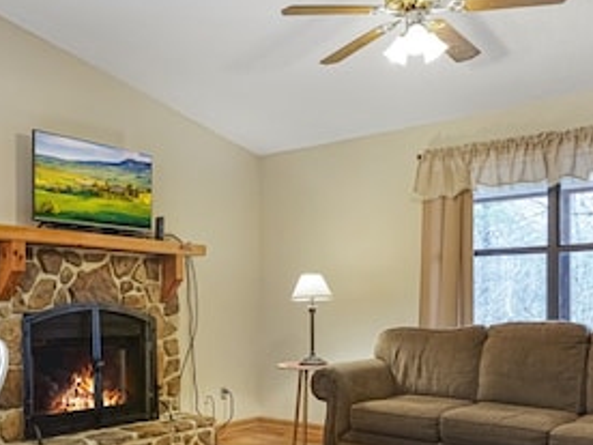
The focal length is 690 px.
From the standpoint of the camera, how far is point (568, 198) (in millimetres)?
4735

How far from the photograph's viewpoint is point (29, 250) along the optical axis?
4201 millimetres

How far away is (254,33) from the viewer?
13.8 feet

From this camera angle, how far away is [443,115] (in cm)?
511

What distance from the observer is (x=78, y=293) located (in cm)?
448

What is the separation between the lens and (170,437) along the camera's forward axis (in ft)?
14.6

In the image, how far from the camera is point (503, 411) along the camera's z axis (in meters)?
3.90

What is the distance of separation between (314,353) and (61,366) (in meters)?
2.12

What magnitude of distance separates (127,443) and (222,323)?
166 centimetres

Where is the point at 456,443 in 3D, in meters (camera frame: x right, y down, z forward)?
(0.87, 1.22, 3.76)

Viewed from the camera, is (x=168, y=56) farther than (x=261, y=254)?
No

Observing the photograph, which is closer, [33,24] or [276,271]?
[33,24]

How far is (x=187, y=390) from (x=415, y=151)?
251cm

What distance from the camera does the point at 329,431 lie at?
4229 mm

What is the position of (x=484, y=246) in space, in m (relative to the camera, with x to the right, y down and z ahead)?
(1.30, 0.19, 4.99)

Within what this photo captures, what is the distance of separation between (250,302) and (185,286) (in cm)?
80

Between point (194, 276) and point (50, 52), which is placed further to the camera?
point (194, 276)

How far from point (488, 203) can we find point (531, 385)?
4.56 ft

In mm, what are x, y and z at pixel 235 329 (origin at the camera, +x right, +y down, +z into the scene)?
(-535, 926, 5777)

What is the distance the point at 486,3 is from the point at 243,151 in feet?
11.1

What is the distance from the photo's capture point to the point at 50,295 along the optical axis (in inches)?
169
